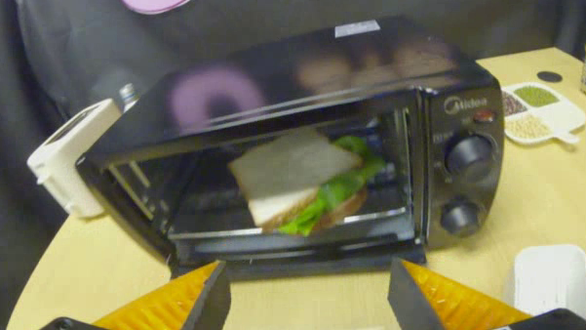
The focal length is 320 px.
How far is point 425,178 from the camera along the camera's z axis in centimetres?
21.3

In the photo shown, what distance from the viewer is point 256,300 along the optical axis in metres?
0.29

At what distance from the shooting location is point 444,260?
27.0 centimetres

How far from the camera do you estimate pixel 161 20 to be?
1.992 feet

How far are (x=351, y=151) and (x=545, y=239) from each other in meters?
0.23

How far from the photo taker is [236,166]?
30.1 centimetres

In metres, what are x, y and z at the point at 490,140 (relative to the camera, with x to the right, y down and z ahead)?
(0.133, -0.017, 0.185)

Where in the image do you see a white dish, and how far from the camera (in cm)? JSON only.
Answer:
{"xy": [548, 277], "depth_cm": 17.5}

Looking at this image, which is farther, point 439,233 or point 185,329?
point 439,233

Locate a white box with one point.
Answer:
[70, 158]

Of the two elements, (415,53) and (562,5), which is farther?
(562,5)

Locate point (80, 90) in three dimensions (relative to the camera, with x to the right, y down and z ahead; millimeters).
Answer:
(-604, -225, 734)

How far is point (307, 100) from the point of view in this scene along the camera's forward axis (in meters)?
0.19

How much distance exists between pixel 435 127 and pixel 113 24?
77.1 cm

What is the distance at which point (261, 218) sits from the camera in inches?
9.41

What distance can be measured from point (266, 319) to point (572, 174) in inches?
15.89

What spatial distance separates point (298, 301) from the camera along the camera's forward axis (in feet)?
0.92

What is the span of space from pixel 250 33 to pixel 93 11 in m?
0.42

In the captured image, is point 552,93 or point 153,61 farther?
point 153,61

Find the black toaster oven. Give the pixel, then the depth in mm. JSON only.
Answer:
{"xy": [362, 70], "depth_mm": 210}
